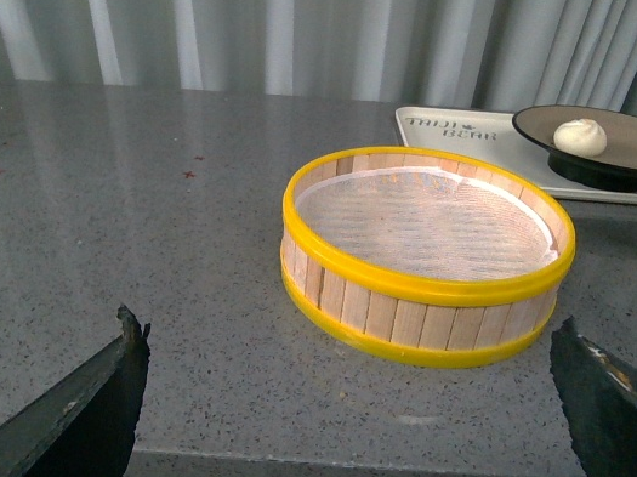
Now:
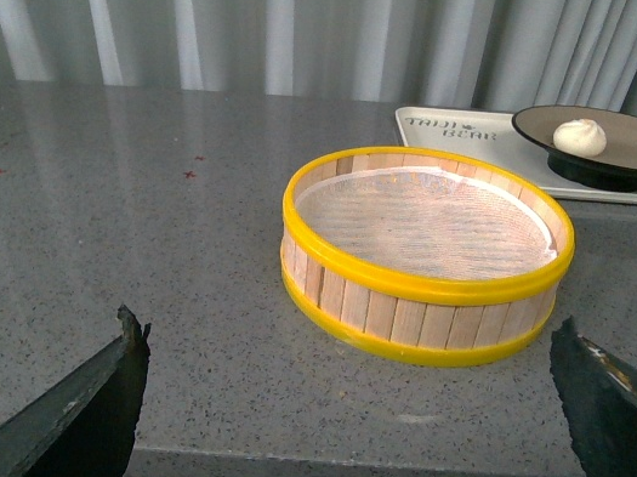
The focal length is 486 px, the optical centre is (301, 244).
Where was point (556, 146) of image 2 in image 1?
[556, 146]
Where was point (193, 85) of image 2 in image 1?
[193, 85]
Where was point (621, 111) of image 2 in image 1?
[622, 111]
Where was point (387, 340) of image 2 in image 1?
[388, 341]
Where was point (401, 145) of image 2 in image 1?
[401, 145]
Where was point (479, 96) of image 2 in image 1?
[480, 96]
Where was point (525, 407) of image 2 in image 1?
[527, 408]
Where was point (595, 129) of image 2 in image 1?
[595, 129]
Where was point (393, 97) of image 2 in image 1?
[393, 97]
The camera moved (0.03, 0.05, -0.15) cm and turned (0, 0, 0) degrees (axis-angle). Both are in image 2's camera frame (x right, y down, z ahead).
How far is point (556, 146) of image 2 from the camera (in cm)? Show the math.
Match in image 1: (556, 146)
Lens distortion: small
Corrected for the turn = (556, 146) rotated by (0, 0, 0) degrees = (556, 146)
Parallax in x = 556 - 556 = 0 px, too small to triangulate
Depth by eye ≈ 56.5 cm
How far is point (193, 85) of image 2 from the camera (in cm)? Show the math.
Match in image 1: (193, 85)
Lens distortion: small
Corrected for the turn = (193, 85) rotated by (0, 0, 0) degrees = (193, 85)
Parallax in x = 193 - 193 = 0 px, too small to triangulate
Depth by eye ≈ 82.5 cm
